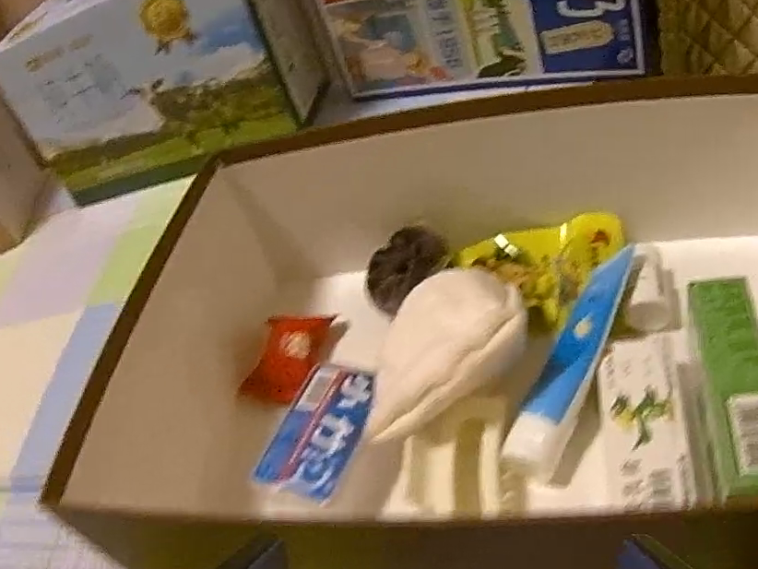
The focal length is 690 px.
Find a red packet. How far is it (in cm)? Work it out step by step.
Location: (297, 339)
Edges: (268, 401), (302, 317)
Apparent size = sqrt((302 - 268)^2 + (401 - 317)^2) = 91 px
Real size ≈ 5.5 cm
Distance from the camera = focal length * real size / apparent size = 690 * 5.5 / 91 = 41.7 cm
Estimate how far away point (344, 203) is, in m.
0.42
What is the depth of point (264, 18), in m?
0.51
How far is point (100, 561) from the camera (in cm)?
37.0
